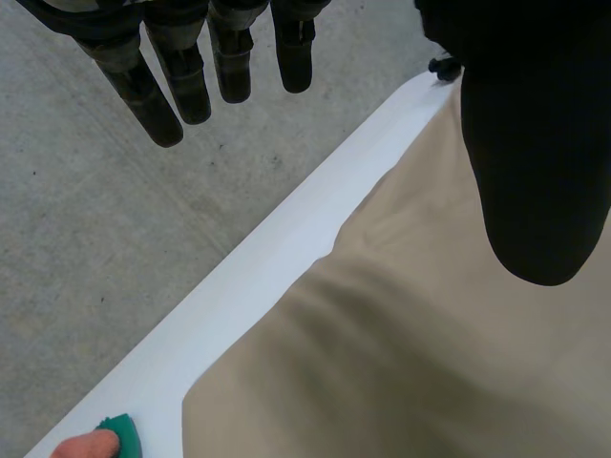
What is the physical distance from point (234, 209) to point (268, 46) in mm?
343

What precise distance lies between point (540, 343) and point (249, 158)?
2.087ft

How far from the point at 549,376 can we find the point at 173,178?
64.4 cm

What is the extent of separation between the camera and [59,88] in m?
0.595

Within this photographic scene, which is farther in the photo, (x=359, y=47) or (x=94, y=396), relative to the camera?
(x=359, y=47)

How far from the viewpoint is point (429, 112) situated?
663 mm

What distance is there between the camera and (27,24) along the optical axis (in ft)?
1.865

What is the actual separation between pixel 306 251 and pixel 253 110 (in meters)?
0.366

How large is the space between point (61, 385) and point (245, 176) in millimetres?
490

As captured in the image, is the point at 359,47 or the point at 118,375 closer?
the point at 118,375

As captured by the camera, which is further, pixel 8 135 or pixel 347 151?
pixel 347 151

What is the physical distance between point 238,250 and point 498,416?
58.7 centimetres

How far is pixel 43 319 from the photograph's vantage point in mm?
605

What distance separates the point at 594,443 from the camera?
0.587ft

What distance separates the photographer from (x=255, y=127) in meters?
0.768

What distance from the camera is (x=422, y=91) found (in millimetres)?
786

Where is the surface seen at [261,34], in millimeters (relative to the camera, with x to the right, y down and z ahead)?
(-92, -401, 757)

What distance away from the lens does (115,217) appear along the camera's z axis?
25.56 inches

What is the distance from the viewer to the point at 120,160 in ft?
2.121

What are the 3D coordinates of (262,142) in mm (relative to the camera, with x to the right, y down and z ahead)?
(-92, -186, 779)

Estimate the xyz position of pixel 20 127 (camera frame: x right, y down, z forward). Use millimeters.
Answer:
(-442, -162, 574)
